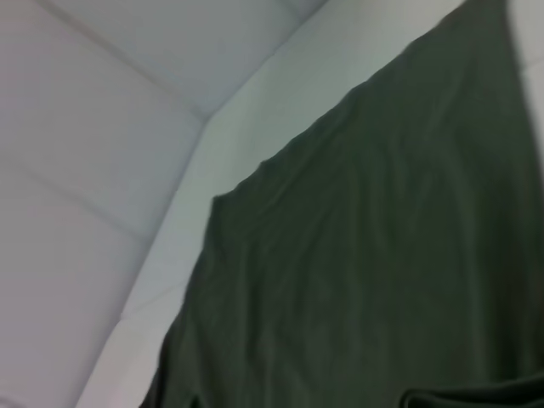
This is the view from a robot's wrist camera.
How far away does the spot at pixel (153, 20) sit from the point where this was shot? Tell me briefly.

The depth is 115.6 cm.

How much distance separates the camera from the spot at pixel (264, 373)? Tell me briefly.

Close to 44.1 cm.

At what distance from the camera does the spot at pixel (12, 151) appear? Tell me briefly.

102.7 cm or so.

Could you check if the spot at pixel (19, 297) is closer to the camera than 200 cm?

Yep.

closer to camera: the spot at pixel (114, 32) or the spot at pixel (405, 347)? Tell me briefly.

The spot at pixel (405, 347) sits closer.

